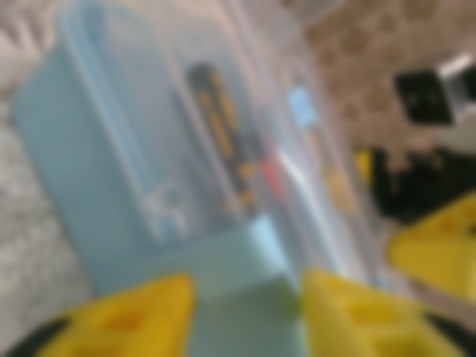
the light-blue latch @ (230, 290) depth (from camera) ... 9.2 centimeters
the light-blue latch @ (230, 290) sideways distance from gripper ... 0.5 centimeters to the left
